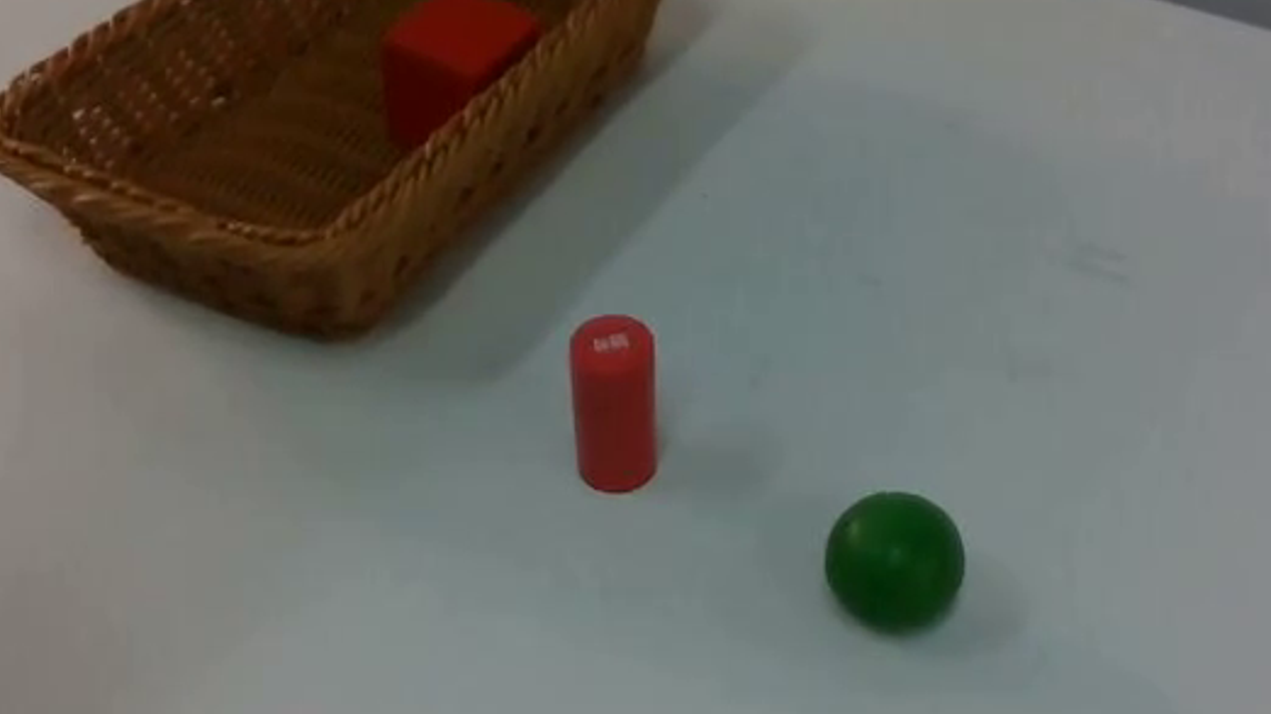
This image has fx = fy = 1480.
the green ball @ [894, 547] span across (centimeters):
4.3
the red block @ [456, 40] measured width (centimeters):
6.4
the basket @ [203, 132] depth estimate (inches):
26.2
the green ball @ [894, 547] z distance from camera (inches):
18.2
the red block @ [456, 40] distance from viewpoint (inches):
23.7
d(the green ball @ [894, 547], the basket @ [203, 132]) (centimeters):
38.8
